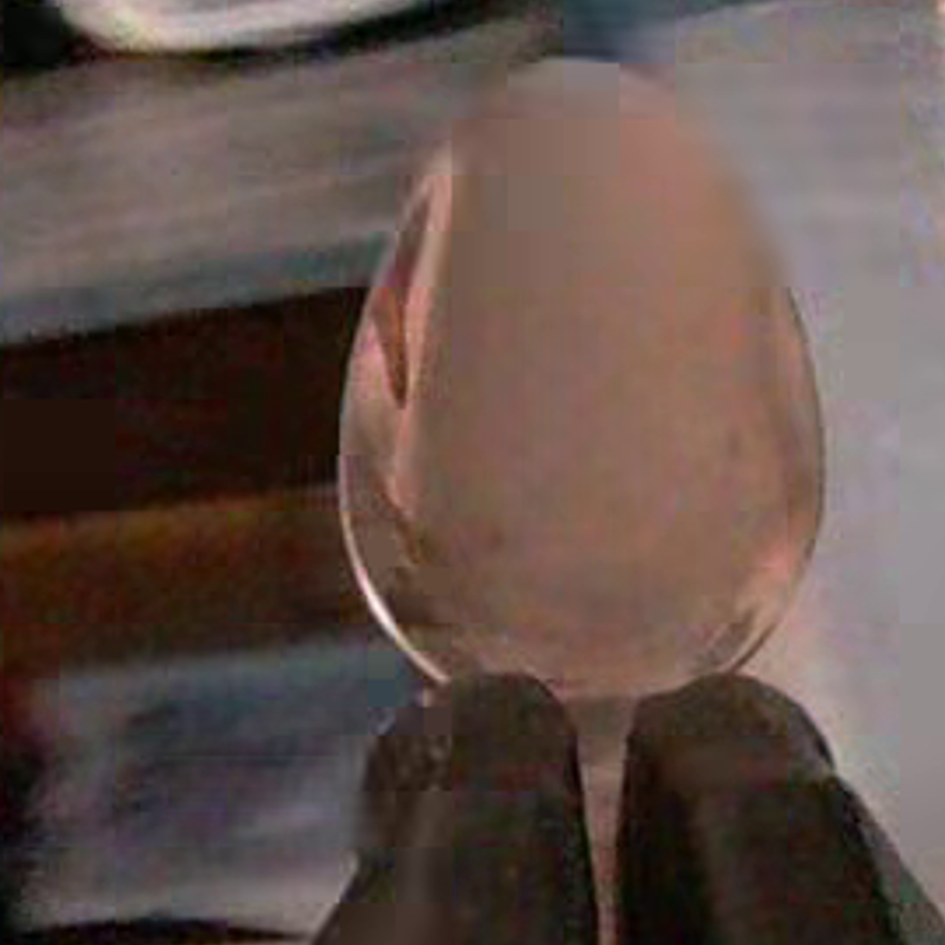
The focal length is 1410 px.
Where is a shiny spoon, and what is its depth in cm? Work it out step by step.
Pixel: (582, 383)
Endpoints: (347, 530), (748, 654)
Apparent size = √((748 - 347)² + (654 - 530)²) = 420 px
Physical size ≈ 3.9 cm
Distance from the camera = focal length · physical size / apparent size = 1410 · 3.9 / 420 = 13.1 cm
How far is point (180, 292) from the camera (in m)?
0.464
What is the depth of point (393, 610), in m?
0.131
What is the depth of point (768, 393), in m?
0.127
